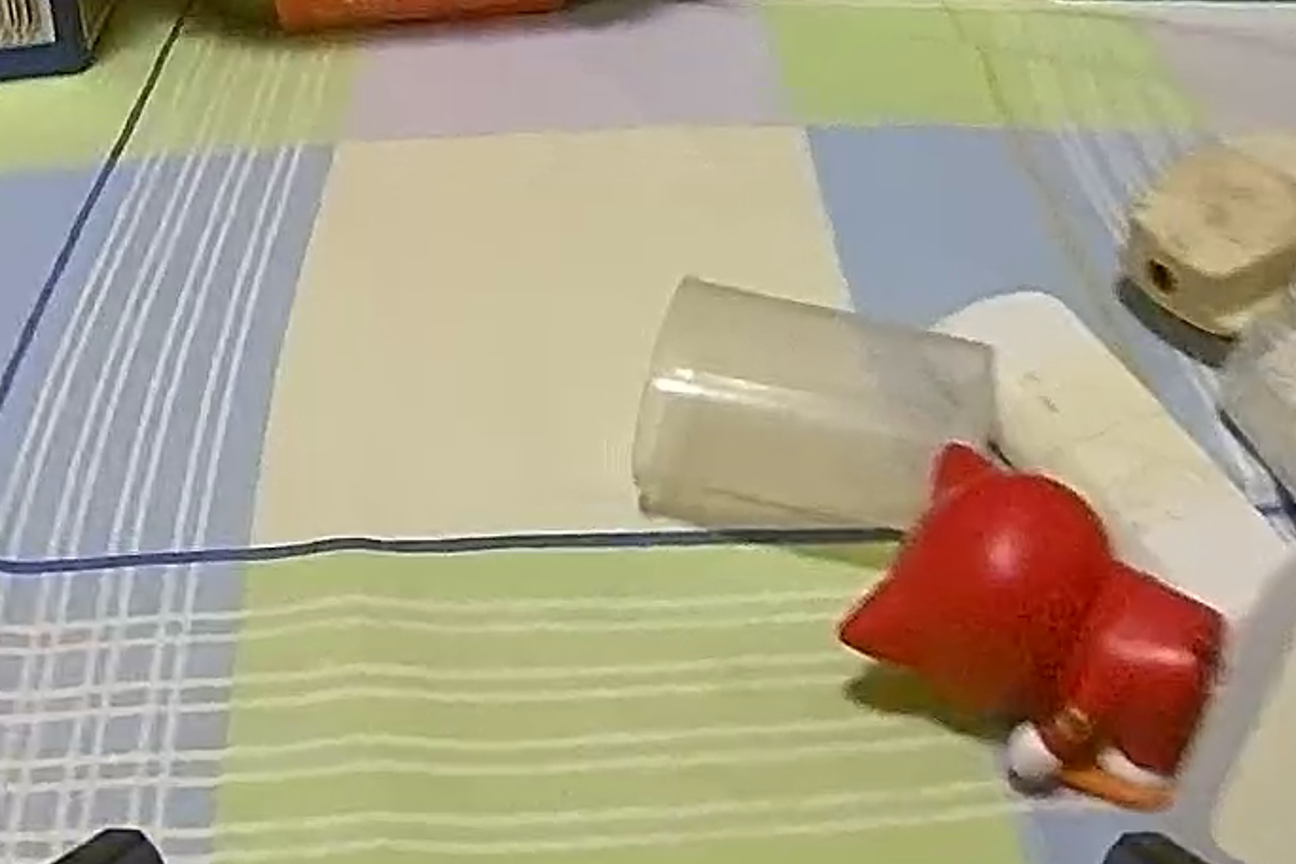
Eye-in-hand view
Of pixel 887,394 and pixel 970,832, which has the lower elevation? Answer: pixel 970,832
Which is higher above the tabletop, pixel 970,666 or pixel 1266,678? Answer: pixel 1266,678
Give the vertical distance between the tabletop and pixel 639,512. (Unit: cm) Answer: 0
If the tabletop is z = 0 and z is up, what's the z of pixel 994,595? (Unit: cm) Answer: 3
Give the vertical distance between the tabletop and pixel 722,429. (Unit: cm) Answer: 2
